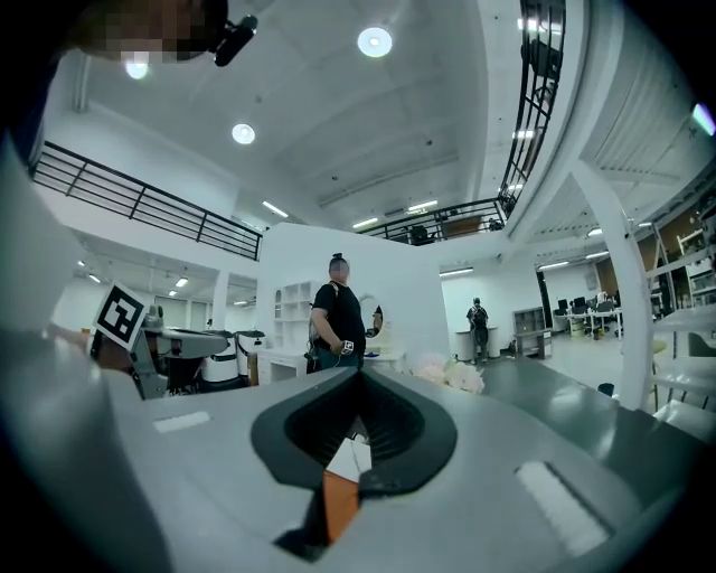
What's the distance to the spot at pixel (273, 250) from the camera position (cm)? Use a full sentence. The spot at pixel (273, 250) lies at roughly 360.0 centimetres from the camera.
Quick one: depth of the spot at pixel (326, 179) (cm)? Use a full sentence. Measured from the camera, the spot at pixel (326, 179) is 535.6 centimetres away.
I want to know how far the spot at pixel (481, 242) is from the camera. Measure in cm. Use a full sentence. The estimated depth of the spot at pixel (481, 242) from the camera is 312.5 centimetres.
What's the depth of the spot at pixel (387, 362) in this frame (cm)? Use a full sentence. The distance between the lens and the spot at pixel (387, 362) is 175.4 centimetres.
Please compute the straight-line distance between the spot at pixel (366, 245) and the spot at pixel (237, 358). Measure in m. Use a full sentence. The 3D distance between the spot at pixel (366, 245) and the spot at pixel (237, 358) comes to 3.058 metres.
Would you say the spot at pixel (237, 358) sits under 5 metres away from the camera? Yes
